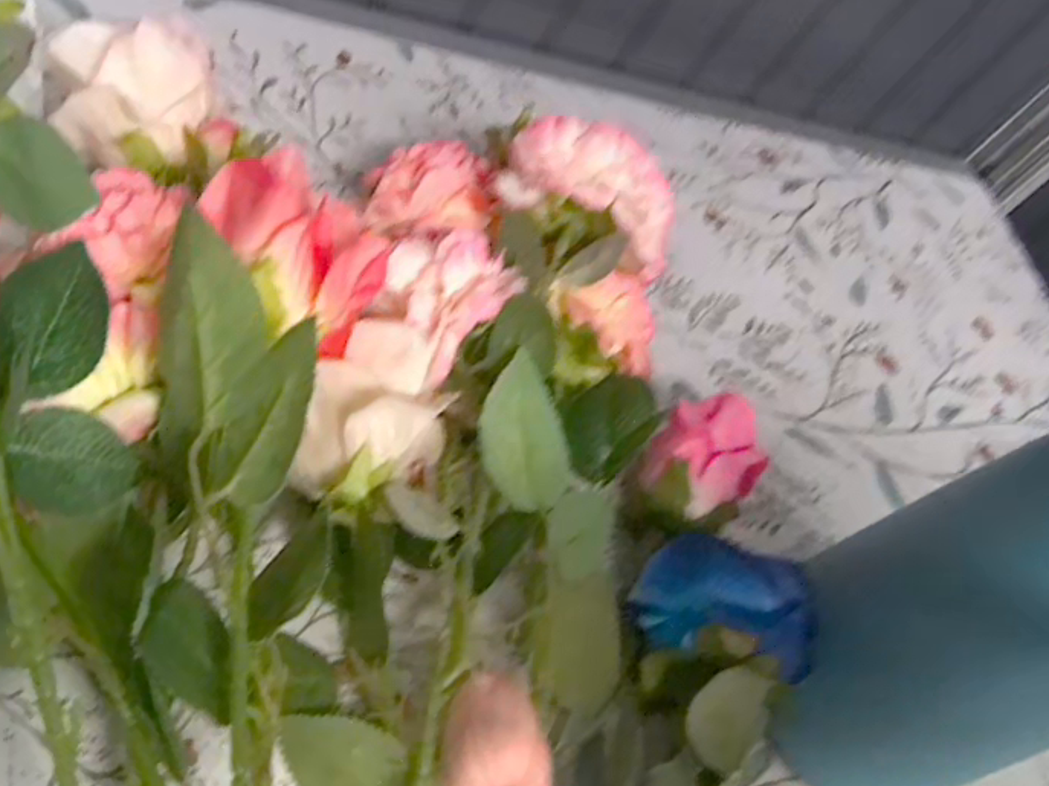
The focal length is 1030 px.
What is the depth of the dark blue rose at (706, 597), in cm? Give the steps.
Physical span ≈ 6.6 cm
Edges: (638, 581), (817, 625)
Span in pixels = √((817 − 638)² + (625 − 581)²) = 184 px
Distance from the camera = focal length × physical span / span in pixels = 1030 × 6.6 / 184 = 36.9 cm
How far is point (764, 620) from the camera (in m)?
0.36
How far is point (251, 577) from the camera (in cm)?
29.6
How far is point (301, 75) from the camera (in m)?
0.49
